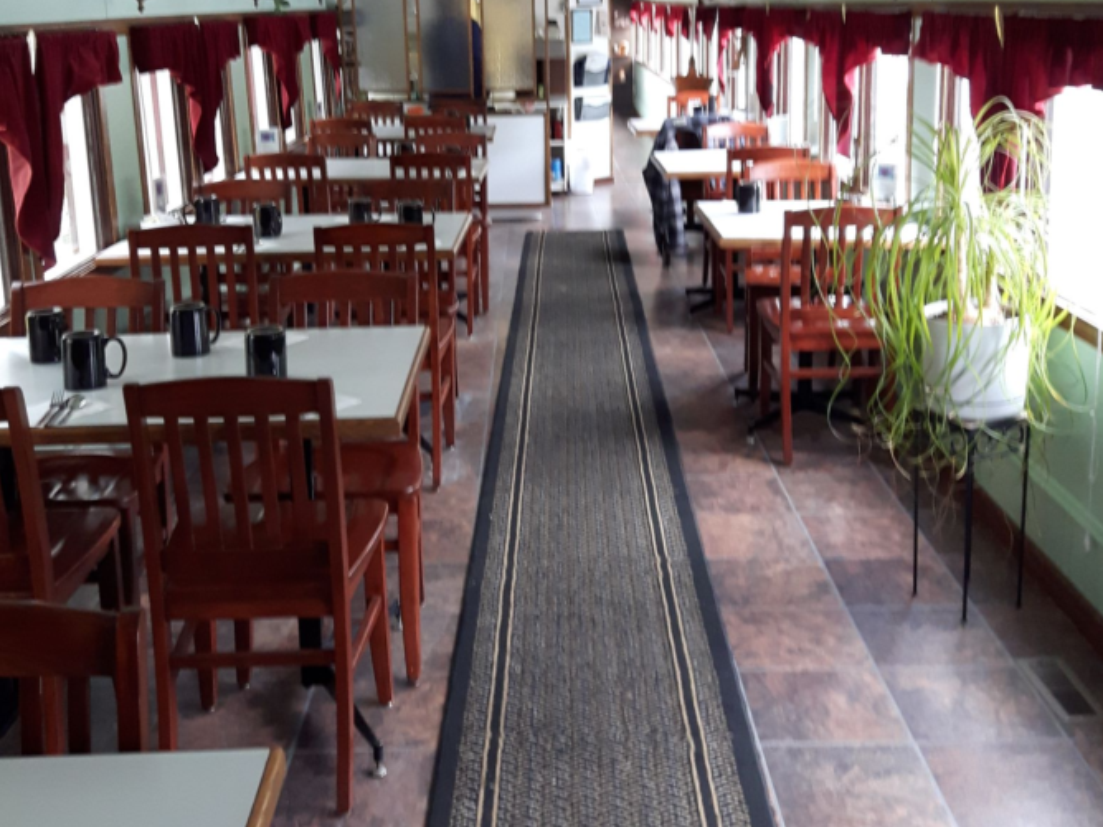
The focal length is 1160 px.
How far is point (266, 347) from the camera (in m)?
3.18
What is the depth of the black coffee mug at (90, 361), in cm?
314.1
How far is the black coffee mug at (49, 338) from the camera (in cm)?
340.2
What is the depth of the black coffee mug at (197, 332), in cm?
340.0
